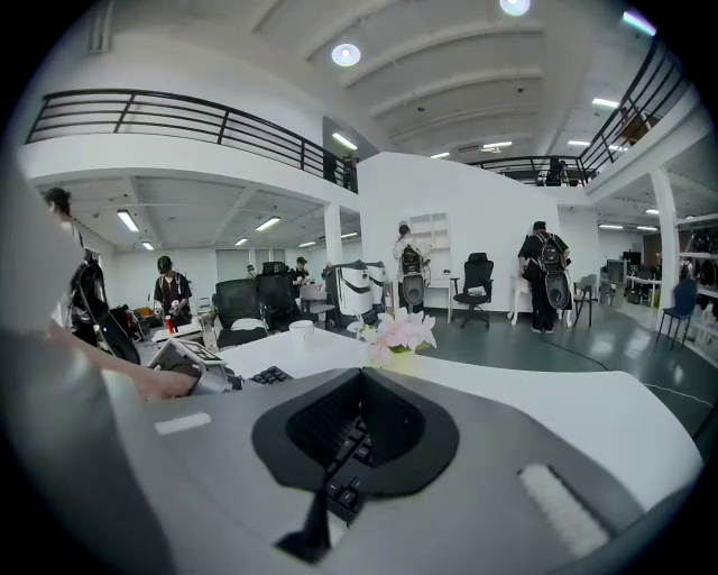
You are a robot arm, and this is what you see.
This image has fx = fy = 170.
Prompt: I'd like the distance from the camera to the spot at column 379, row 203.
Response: 3.46 meters

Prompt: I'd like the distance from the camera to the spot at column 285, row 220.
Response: 4.26 meters

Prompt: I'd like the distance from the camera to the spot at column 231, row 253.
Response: 5.08 meters

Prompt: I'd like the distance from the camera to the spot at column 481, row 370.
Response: 0.35 meters

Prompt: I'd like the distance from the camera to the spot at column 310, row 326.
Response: 0.51 meters

